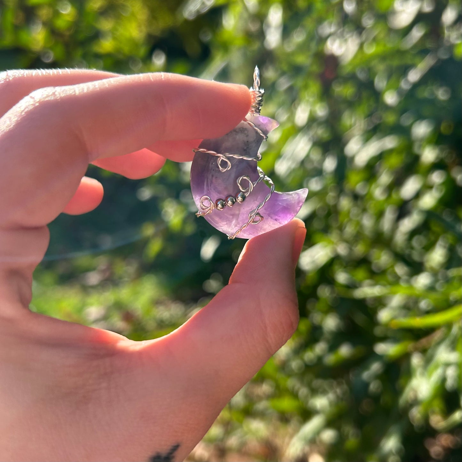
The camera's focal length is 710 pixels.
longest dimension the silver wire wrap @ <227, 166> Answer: 4.5 centimetres
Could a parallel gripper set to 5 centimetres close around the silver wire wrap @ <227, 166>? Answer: Yes
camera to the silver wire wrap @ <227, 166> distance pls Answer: 18.4 centimetres
